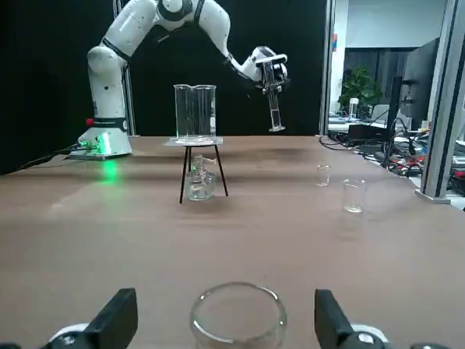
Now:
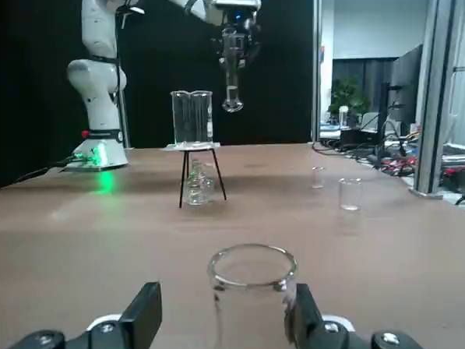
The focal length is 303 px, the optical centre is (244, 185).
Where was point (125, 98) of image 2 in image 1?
[131, 85]
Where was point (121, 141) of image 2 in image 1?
[125, 129]
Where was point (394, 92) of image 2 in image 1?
[406, 86]
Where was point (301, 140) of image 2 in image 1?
[308, 132]
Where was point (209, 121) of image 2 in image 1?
[213, 115]
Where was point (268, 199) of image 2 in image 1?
[270, 196]
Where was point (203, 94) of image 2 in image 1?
[207, 88]
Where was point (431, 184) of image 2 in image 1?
[438, 187]
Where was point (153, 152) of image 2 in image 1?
[157, 142]
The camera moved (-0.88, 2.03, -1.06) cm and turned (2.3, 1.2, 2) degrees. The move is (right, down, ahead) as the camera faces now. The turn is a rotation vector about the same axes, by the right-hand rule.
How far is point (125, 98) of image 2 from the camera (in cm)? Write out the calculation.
In image 1: (131, 85)
Lens distortion: small
With the camera's turn undone = (131, 85) rotated by (-2.3, -1.2, -2) degrees = (122, 102)
Parallax in y = 102 - 98 = 4 px, too small to triangulate
Depth by eye ~ 178.2 cm
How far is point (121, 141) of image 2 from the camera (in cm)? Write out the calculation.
In image 1: (125, 129)
Lens distortion: small
With the camera's turn undone = (125, 129) rotated by (-2.3, -1.2, -2) degrees = (117, 145)
Parallax in x = 117 - 121 = -4 px, too small to triangulate
Depth by eye ~ 120.4 cm
